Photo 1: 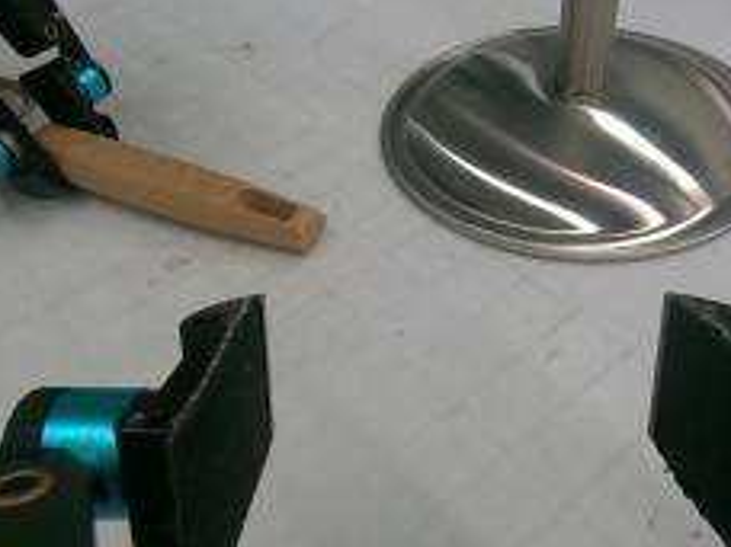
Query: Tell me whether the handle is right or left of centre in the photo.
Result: left
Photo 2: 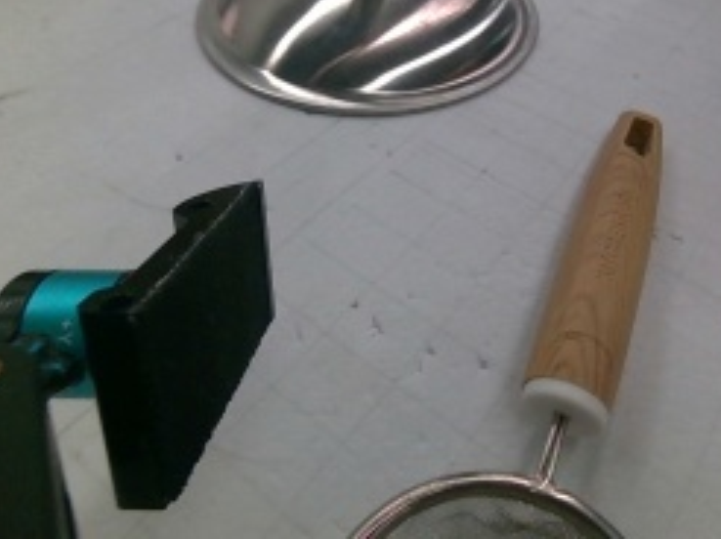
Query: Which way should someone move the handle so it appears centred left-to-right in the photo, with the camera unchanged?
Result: left
